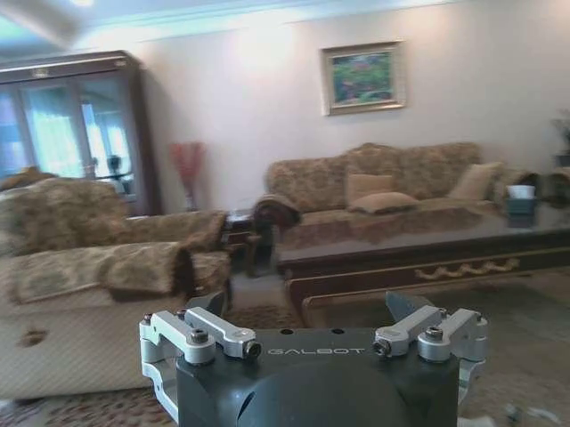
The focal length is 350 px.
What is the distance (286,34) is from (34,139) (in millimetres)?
2586

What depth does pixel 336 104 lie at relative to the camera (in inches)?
138.63

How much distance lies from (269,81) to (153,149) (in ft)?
4.431

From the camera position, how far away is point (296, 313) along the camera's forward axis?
5.286ft

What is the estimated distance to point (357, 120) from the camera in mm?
3549

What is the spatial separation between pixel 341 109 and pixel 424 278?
2.369 meters

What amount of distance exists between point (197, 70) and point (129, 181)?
1279mm

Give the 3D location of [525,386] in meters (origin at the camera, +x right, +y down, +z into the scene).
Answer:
(0.901, 0.635, 1.309)

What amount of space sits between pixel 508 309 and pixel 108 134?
11.120ft

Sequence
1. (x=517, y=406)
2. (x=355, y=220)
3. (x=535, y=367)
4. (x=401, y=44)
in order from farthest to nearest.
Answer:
(x=401, y=44) → (x=355, y=220) → (x=535, y=367) → (x=517, y=406)

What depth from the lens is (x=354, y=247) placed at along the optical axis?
5.360 ft

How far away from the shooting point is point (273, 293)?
2.580 m

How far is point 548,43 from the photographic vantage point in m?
3.421

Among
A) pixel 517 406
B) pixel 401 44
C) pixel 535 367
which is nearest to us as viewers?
pixel 517 406

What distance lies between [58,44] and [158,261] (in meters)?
3.236

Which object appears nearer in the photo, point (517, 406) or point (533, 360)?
point (517, 406)

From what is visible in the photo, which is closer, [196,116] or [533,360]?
[533,360]

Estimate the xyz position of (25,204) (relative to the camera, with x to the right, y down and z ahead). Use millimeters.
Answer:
(-1095, -58, 1457)

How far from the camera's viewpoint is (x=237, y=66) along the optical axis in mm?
3470

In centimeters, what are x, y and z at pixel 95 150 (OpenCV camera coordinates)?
(-176.7, -62.4, 323.0)

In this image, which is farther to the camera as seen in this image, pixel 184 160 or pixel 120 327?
pixel 184 160

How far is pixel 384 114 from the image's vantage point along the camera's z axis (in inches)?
139.22

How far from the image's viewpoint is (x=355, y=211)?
2.959 m
